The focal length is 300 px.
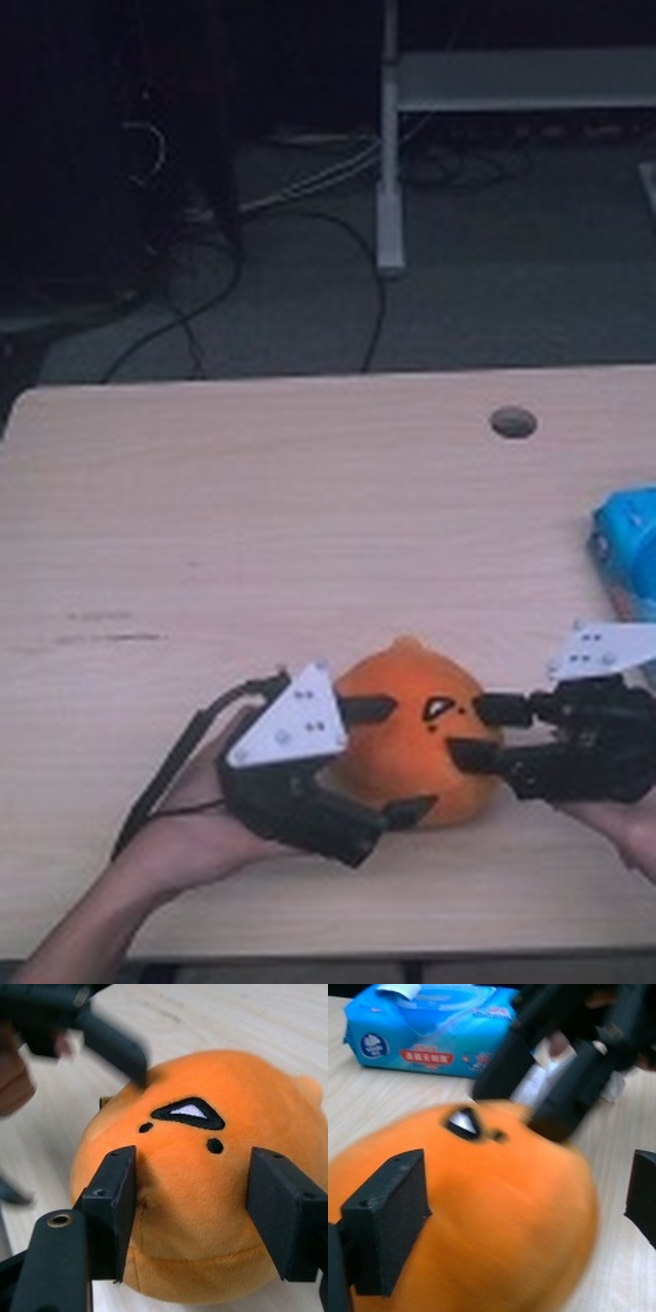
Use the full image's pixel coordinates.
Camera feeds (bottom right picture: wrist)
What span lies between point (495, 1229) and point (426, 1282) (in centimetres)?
3.1

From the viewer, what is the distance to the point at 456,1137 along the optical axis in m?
0.124

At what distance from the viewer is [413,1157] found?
0.089 meters

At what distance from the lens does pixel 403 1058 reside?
13.10 inches

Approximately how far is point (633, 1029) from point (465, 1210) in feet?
0.303

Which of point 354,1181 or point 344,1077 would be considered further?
point 344,1077

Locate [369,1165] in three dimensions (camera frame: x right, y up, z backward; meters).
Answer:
(-0.045, -0.006, -0.109)

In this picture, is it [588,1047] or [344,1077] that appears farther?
[344,1077]

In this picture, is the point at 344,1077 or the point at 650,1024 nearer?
the point at 650,1024

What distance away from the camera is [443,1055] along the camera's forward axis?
0.320m

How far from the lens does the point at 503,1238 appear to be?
0.342 ft

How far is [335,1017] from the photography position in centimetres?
47.6

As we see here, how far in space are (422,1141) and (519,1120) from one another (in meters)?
0.042

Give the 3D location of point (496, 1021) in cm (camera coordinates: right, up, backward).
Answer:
(0.5, 12.6, -29.5)

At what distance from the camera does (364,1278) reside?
0.066 m

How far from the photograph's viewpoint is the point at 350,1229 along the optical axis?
2.45 inches

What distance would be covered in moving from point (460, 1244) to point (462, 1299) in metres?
0.019
